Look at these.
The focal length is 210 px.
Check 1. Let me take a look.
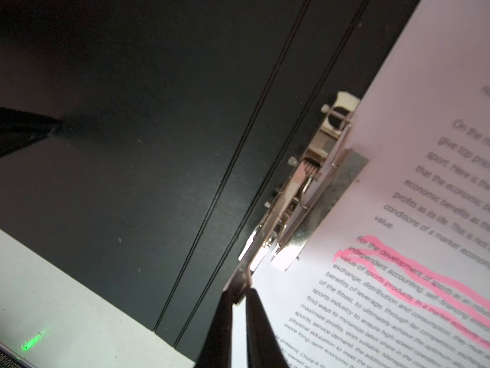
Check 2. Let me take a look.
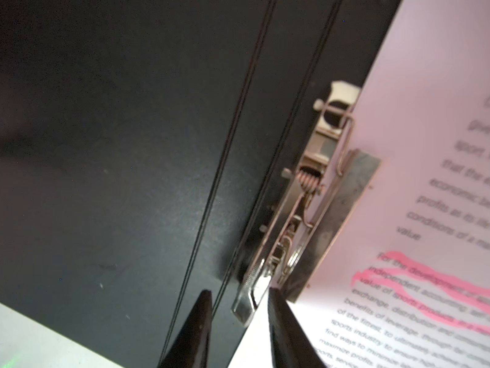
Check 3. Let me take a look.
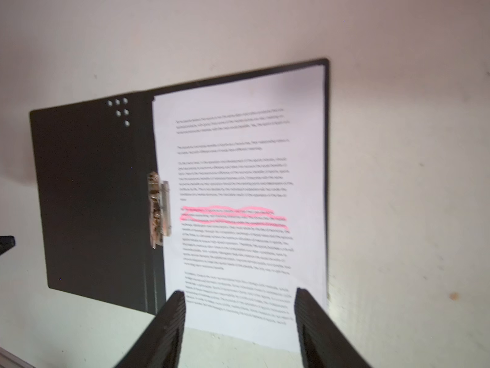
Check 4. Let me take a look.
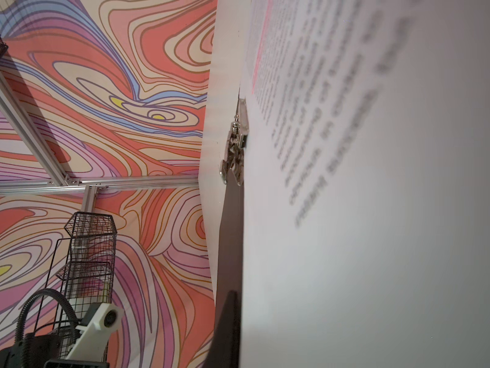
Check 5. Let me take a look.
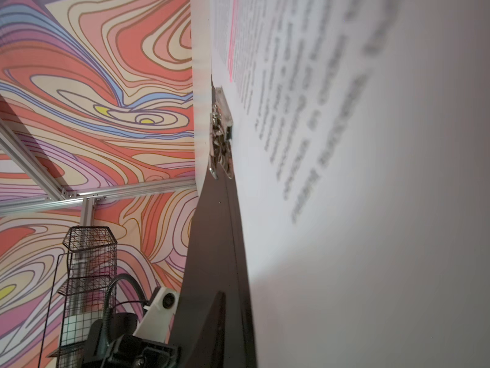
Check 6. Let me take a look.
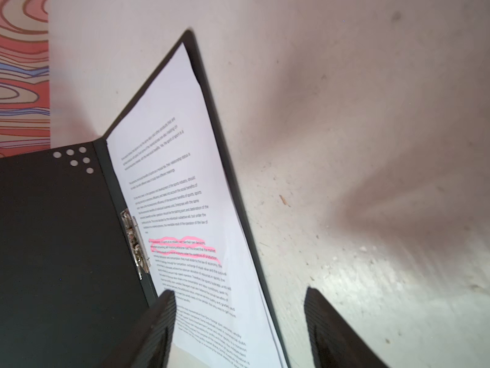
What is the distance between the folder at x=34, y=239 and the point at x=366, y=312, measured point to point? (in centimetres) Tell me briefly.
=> ~35.6 centimetres
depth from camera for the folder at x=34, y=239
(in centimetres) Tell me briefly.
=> Approximately 24.7 centimetres.
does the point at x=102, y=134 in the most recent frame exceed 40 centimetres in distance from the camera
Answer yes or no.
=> No.
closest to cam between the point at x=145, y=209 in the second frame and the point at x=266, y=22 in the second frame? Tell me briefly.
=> The point at x=266, y=22 in the second frame is nearer the lens.
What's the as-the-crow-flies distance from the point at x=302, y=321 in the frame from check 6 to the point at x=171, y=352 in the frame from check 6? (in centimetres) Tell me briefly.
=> It comes to 31.0 centimetres.
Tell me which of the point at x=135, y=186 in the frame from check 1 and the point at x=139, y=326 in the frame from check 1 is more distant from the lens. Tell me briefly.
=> The point at x=139, y=326 in the frame from check 1, by depth.
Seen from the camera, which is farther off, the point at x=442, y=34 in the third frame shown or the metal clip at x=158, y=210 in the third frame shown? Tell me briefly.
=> Farther: the metal clip at x=158, y=210 in the third frame shown
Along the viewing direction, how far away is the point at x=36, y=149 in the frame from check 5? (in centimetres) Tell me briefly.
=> I'd estimate 54.9 centimetres.
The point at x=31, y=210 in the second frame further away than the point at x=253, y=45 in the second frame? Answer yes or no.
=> Yes.
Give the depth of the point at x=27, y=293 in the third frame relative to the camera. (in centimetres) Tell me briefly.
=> That's 40.8 centimetres.
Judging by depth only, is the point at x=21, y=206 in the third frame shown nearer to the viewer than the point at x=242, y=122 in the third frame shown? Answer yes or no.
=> No.
